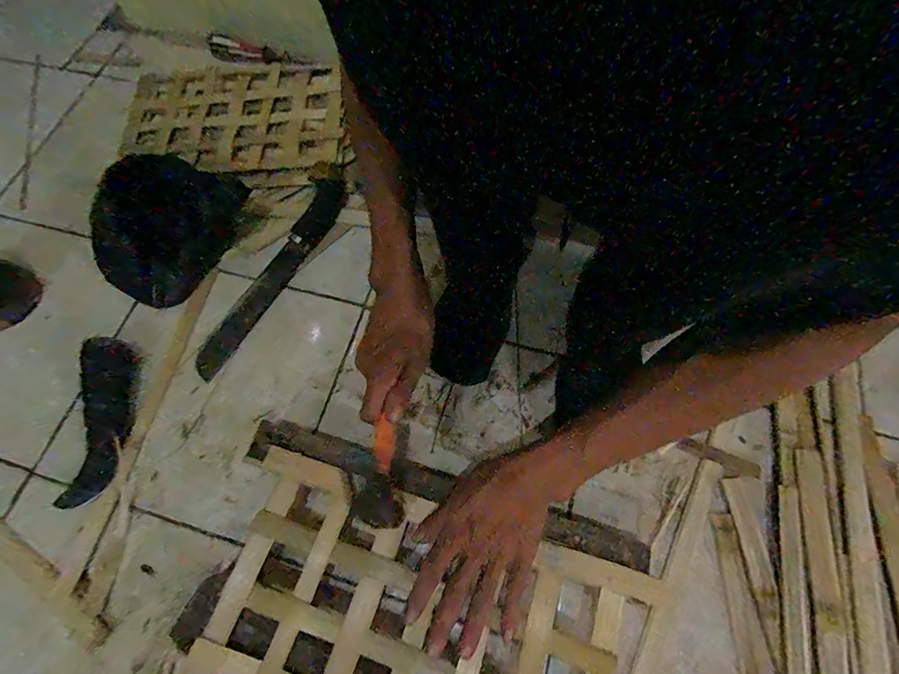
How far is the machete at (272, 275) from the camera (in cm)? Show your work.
Edge pixels: (342, 179), (202, 378)
Physical size across the view ≈ 32.2 cm
Size in the image = √((342 - 202)² + (378 - 179)²) = 243 px
Focal length ≈ 410 px
Distance = focal length × physical size / size in the image = 410 × 32.2 / 243 = 54.3 cm
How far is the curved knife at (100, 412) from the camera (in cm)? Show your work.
Edge pixels: (114, 337), (85, 504)
Physical size across the view ≈ 19.7 cm
Size in the image = √((114 - 85)² + (504 - 337)²) = 169 px
Distance = focal length × physical size / size in the image = 410 × 19.7 / 169 = 47.8 cm
